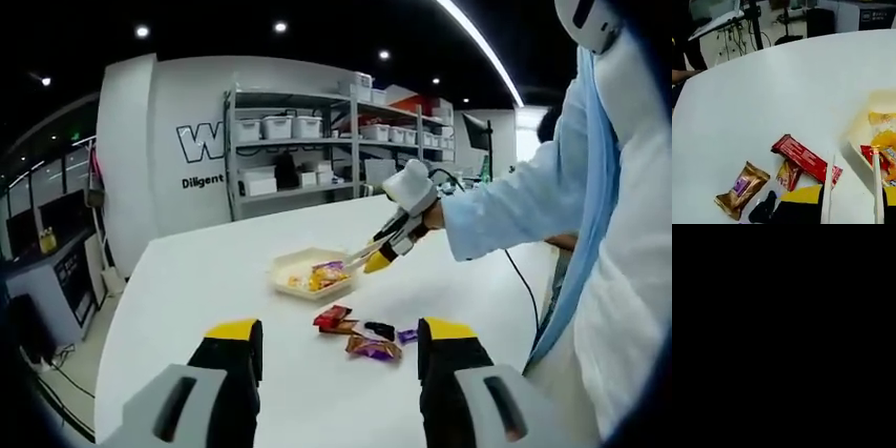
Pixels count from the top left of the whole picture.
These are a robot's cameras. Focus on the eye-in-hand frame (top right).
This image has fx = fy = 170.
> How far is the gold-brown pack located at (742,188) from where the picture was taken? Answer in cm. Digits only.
20.2
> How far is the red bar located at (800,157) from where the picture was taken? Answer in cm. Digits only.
20.9
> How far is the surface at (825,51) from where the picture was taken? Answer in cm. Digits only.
49.5
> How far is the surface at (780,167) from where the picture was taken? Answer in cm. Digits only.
23.6
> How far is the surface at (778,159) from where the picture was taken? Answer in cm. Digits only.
24.6
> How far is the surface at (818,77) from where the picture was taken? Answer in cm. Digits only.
38.8
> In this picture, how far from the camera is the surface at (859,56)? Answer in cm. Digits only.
44.0
